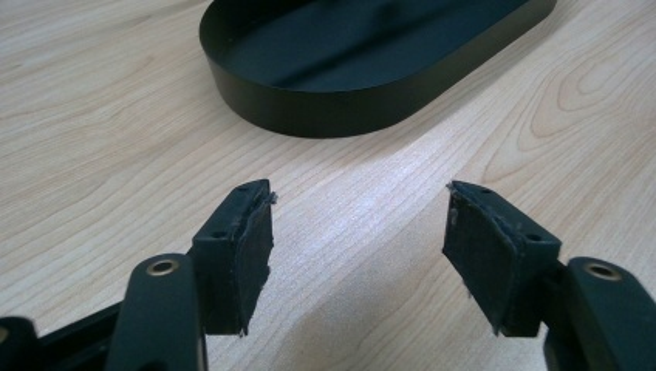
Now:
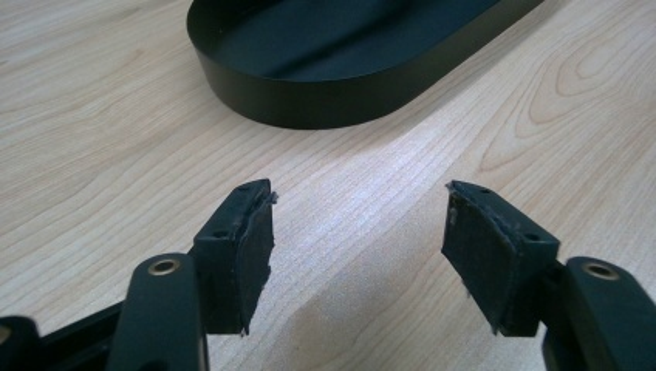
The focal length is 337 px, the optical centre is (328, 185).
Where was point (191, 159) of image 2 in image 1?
[200, 165]
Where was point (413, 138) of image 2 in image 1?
[418, 149]
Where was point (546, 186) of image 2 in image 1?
[547, 198]
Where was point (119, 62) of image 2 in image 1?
[131, 68]
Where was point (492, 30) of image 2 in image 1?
[496, 44]
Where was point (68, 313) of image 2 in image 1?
[79, 312]
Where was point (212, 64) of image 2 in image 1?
[224, 72]
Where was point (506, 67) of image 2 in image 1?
[509, 81]
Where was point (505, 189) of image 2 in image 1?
[507, 200]
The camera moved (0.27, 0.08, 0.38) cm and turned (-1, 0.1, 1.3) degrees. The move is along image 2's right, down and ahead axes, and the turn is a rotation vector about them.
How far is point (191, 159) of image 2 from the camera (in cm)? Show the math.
In image 1: (200, 165)
Lens distortion: small
Without the rotation = (200, 165) rotated by (1, -0.1, -1.3) degrees = (199, 162)
Shift in x = 199 − 191 = 8 px, too small to triangulate
Depth by eye ≈ 17.0 cm
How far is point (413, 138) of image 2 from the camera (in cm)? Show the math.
In image 1: (418, 149)
Lens distortion: small
Without the rotation = (418, 149) rotated by (1, -0.1, -1.3) degrees = (417, 141)
Shift in x = 417 − 413 = 4 px, too small to triangulate
Depth by eye ≈ 17.0 cm
